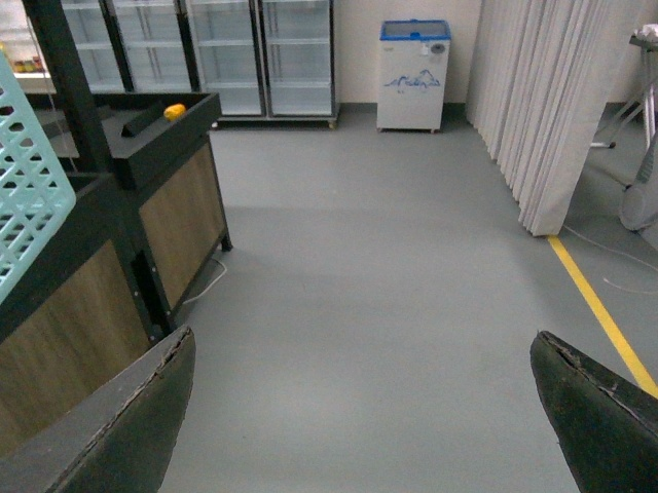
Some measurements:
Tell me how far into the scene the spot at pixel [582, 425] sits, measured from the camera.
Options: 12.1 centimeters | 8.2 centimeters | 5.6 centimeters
8.2 centimeters

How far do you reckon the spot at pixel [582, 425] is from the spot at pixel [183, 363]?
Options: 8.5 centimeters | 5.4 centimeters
8.5 centimeters

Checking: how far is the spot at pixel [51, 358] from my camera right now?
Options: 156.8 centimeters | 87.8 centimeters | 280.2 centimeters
87.8 centimeters

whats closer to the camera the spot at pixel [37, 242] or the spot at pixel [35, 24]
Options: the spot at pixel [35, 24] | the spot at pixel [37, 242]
the spot at pixel [37, 242]

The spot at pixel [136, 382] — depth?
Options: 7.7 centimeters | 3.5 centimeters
7.7 centimeters

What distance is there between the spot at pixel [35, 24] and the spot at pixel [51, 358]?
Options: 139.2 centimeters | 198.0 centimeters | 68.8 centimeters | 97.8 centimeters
68.8 centimeters

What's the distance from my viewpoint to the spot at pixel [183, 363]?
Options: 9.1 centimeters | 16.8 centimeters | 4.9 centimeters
9.1 centimeters

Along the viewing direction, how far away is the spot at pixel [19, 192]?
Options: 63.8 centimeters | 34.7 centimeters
34.7 centimeters

